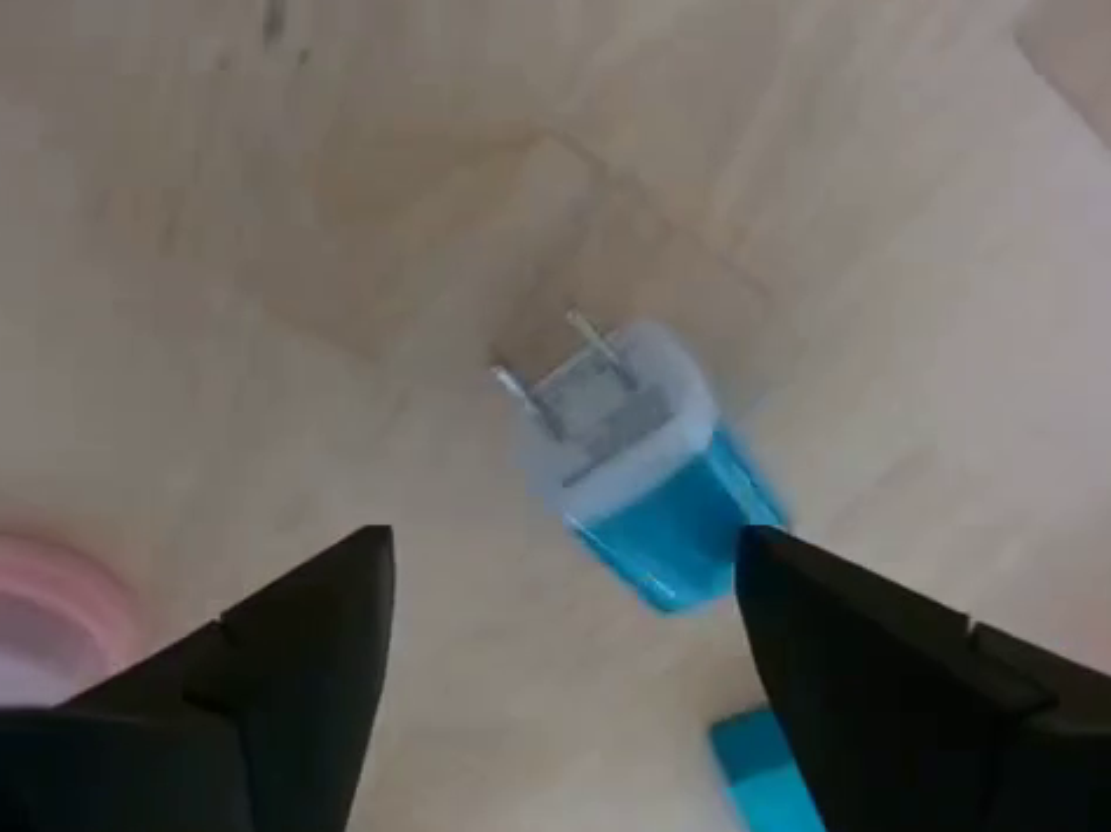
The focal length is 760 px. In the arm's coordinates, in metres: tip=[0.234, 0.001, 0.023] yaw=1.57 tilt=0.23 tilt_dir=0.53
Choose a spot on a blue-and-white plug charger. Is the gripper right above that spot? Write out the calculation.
Blue-and-white plug charger: at (641, 469)
Going straight down, the gripper lands at: (537, 452)
Gap right in the image ≈ 0.009 m
Gap up in the image ≈ 0.015 m (measured parallel to the ground, though from here the point appears below the landing spot)
Image right, in the arm's axes = (cos(yaw), sin(yaw)) = (cos(1.57), sin(1.57)) = (0.001, 1.000)
Image up, in the arm's axes = (-sin(yaw), cos(yaw)) = (-1.000, 0.001)
Move = gap right × image right + gap up × image up = 0.009 × (0.001, 1.000) + 0.015 × (-1.000, 0.001) = (-0.015, 0.009) m
New position = tip + move = (0.234, 0.001) + (-0.015, 0.009) = (0.219, 0.010) m
Length of the move = √((-0.015)² + 0.009²) = 0.017 m
Lined up (within 0.02 m)? 0.017 < 0.02, so yes
